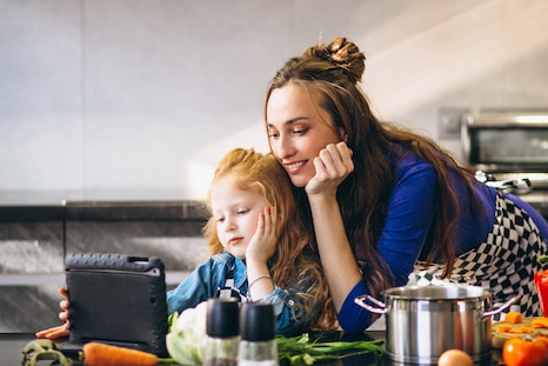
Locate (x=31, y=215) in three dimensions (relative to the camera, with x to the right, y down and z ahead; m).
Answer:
(-0.77, 0.10, 3.19)

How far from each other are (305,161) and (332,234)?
0.18 m

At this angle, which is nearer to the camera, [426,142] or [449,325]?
[449,325]

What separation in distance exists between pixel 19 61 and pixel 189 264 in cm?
133

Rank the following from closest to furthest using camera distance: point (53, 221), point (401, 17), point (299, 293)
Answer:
1. point (299, 293)
2. point (53, 221)
3. point (401, 17)

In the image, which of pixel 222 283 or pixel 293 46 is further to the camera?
pixel 293 46

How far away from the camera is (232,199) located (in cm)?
197

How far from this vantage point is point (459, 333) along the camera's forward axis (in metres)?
1.52

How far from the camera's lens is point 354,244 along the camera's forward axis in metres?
2.04

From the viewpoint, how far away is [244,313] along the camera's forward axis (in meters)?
1.39

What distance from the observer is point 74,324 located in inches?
65.9

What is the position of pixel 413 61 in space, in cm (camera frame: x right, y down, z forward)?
(54, -47, 388)

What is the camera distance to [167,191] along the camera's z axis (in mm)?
3775

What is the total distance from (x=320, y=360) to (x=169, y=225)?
5.43 ft

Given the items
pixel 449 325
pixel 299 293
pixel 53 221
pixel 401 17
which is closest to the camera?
pixel 449 325

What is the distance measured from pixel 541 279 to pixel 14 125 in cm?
261

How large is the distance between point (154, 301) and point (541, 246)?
1.19m

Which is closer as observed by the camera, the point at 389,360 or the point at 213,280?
the point at 389,360

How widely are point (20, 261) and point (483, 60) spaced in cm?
190

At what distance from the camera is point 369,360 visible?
1.59 meters

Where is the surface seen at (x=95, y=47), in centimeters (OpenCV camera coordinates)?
(-70, -53, 395)

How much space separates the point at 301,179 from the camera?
6.64ft

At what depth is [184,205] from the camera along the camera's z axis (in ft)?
10.3
